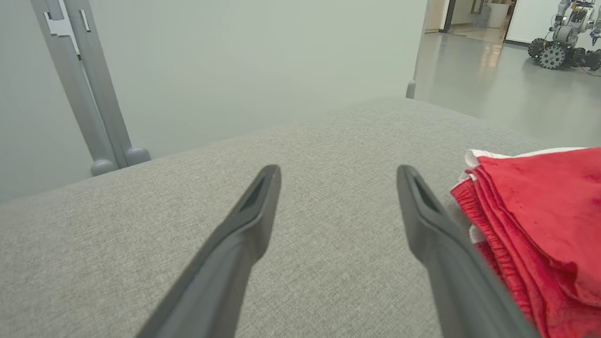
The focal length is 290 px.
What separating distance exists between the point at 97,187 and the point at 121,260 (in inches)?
4.97

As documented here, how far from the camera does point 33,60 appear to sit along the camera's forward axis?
0.472 meters

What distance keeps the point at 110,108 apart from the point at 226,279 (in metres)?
0.626

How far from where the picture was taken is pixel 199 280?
6.5 cm

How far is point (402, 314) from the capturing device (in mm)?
177

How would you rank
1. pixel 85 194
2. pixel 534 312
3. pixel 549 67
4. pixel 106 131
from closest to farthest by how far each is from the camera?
pixel 534 312 < pixel 85 194 < pixel 106 131 < pixel 549 67

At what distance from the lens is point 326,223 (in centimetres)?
24.2

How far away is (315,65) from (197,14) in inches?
13.01

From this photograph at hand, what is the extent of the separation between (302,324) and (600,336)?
182 millimetres

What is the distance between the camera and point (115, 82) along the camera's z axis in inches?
22.03

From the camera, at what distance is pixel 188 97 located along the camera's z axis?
65.0cm

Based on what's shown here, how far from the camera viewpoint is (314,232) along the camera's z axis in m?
0.234

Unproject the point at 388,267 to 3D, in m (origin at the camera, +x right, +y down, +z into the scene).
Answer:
(0.063, 0.071, 0.205)

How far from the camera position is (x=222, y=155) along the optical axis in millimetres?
352

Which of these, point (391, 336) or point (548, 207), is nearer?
point (391, 336)

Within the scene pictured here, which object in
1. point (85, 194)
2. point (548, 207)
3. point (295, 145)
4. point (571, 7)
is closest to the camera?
point (548, 207)

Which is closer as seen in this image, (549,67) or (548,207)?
(548,207)

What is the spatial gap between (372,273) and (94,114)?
583 mm

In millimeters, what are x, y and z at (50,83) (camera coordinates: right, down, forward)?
(-412, -141, 498)

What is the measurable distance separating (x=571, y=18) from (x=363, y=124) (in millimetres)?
3618

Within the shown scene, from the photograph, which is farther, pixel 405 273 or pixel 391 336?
pixel 405 273

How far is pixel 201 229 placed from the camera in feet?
0.783

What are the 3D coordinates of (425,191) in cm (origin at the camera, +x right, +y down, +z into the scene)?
(4.0, 0.7, 9.0)
